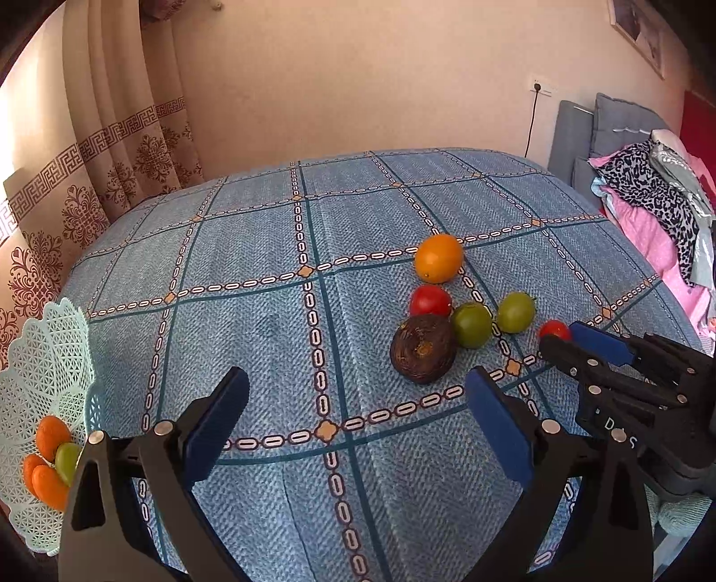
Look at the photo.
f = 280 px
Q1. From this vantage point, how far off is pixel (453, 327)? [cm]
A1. roughly 15.8 cm

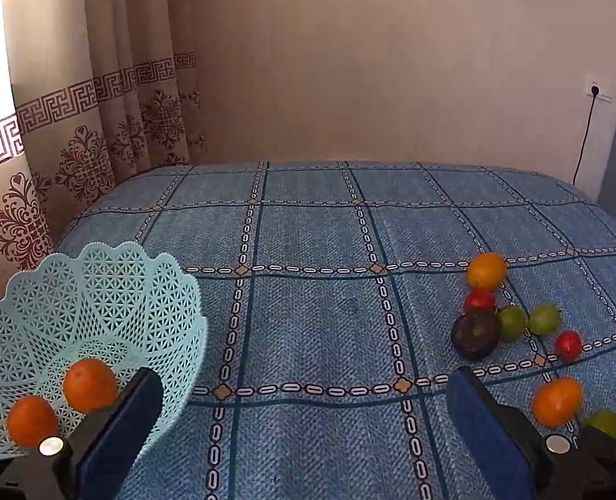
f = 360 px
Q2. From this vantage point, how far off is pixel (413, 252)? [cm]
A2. roughly 34.7 cm

